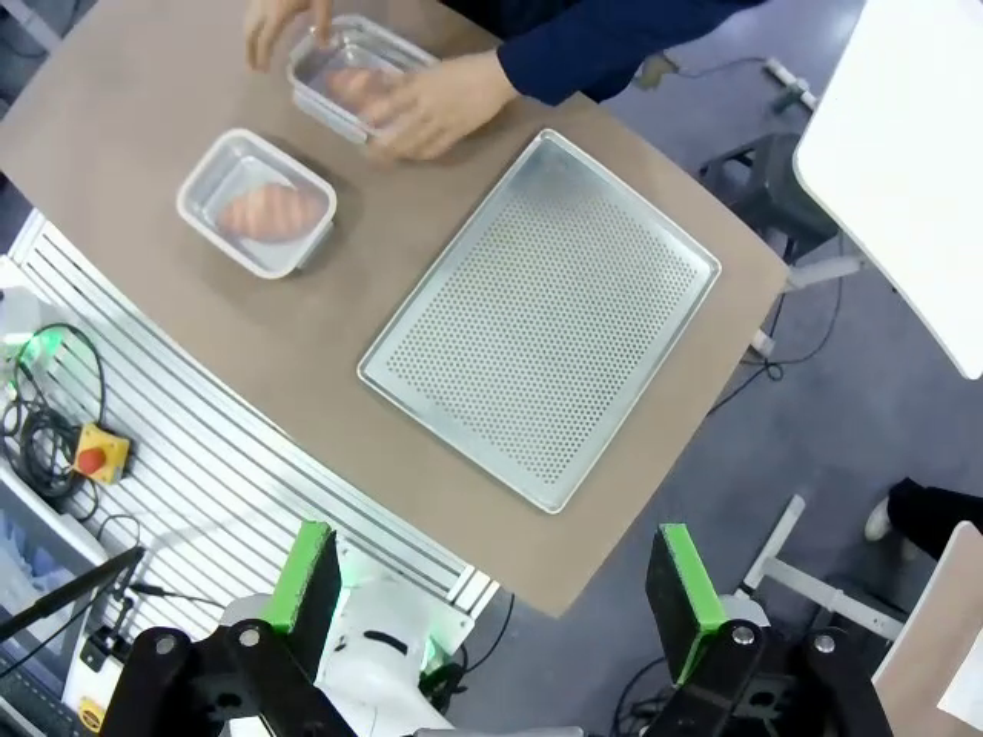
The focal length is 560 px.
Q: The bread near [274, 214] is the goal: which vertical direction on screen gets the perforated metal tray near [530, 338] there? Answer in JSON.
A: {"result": "up"}
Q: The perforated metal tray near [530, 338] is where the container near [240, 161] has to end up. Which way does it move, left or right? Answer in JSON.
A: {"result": "right"}
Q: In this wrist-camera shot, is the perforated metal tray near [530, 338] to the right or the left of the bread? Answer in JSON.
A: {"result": "right"}
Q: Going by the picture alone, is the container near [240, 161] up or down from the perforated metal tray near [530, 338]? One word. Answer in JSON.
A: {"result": "up"}
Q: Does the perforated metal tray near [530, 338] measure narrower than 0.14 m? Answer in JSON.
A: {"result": false}
